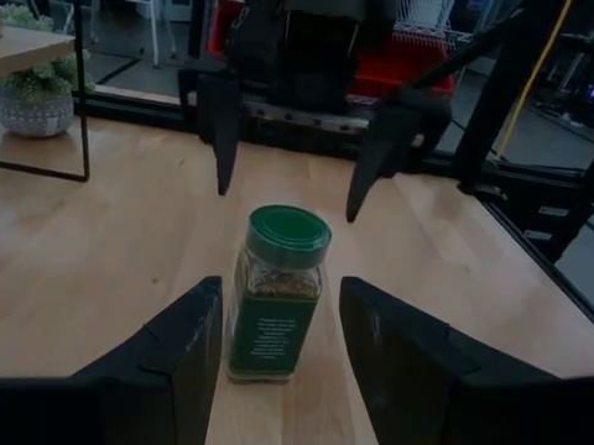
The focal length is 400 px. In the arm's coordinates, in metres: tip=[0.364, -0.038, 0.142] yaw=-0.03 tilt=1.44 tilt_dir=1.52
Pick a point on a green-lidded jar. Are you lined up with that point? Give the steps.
Green-lidded jar: at (277, 286)
Where the gripper would land if lowered vertically: below the picture
Gap right in the picture ≈ 0.015 m
Gap up in the picture ≈ 0.075 m
Picture right, in the arm's axes = (cos(yaw), sin(yaw)) = (cos(-0.03), sin(-0.03)) = (1.000, -0.030)
Picture up, in the arm's axes = (-sin(yaw), cos(yaw)) = (0.030, 1.000)
Move = gap right · picture right + gap up · picture up = 0.015 · (1.000, -0.030) + 0.075 · (0.030, 1.000) = (0.017, 0.075) m
New position = tip + move = (0.364, -0.038) + (0.017, 0.075) = (0.381, 0.037) m
Distance to move = √(0.017² + 0.075²) = 0.077 m
Lined up (within 0.02 m)? 0.077 ≥ 0.02, so no
